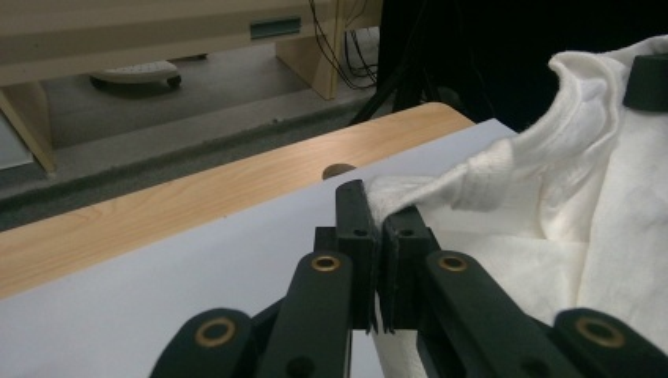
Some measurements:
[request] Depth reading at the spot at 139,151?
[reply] Approximately 51.3 in.
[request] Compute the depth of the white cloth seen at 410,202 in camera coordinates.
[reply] Approximately 3.8 in.
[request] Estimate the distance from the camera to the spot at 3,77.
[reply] Approximately 38.7 in.
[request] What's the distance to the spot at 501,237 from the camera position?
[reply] Approximately 5.4 in.
